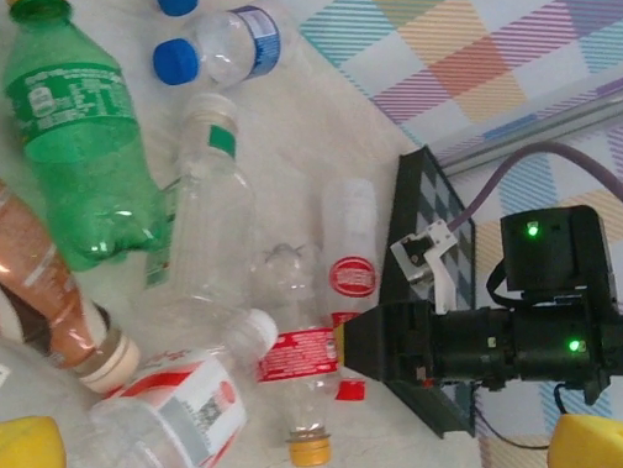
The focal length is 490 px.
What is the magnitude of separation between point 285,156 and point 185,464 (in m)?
0.32

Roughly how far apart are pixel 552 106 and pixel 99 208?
0.75 meters

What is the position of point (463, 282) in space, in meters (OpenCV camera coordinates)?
(0.210, 0.067, 0.671)

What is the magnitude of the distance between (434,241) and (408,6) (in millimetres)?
328

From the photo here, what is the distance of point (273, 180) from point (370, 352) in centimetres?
18.2

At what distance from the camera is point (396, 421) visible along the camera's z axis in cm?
50.9

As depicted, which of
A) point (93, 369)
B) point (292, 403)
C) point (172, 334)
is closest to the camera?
point (93, 369)

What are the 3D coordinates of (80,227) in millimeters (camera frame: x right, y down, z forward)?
(-116, -3, 241)

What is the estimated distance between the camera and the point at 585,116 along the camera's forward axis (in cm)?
77.5

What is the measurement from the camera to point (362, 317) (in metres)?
0.38

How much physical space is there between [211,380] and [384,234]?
395 mm

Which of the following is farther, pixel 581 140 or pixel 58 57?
pixel 581 140

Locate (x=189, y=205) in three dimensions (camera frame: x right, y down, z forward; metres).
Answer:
(-0.075, -0.017, 0.298)

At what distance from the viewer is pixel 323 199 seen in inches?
19.37

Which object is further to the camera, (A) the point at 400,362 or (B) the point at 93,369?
(A) the point at 400,362

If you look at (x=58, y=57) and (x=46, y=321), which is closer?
(x=46, y=321)

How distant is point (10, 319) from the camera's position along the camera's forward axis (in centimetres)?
20.3

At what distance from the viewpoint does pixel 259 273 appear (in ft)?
1.21

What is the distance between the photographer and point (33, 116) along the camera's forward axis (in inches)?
9.39

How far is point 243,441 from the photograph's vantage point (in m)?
0.34

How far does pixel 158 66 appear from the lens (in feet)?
1.16

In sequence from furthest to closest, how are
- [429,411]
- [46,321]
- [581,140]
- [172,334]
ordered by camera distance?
[581,140], [429,411], [172,334], [46,321]

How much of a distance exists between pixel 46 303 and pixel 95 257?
0.04 metres
